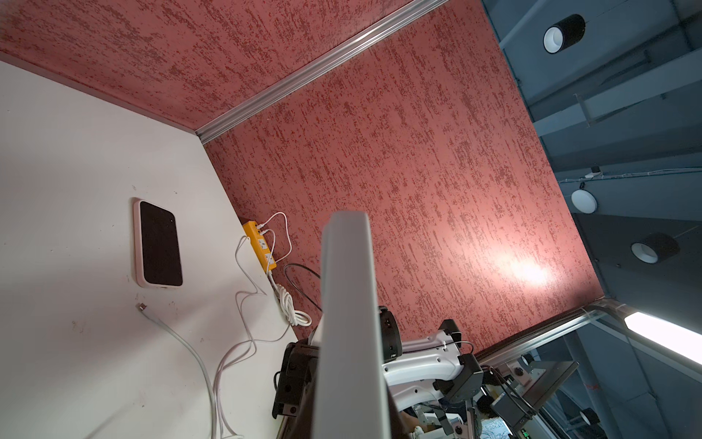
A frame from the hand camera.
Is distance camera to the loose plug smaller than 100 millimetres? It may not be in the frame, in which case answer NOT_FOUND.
Nope
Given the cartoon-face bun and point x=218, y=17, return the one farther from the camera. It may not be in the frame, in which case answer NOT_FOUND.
NOT_FOUND
